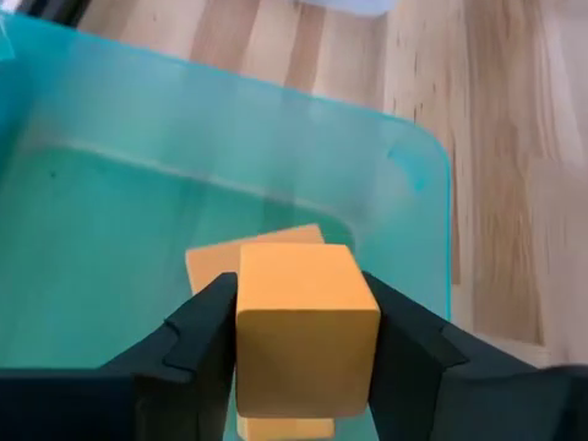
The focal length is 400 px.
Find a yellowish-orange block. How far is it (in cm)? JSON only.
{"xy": [308, 311], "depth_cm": 8.0}
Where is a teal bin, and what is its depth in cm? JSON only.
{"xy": [76, 154], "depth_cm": 18.9}
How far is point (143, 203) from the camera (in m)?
0.19
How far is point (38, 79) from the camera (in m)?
0.16
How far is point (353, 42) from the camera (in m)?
0.26
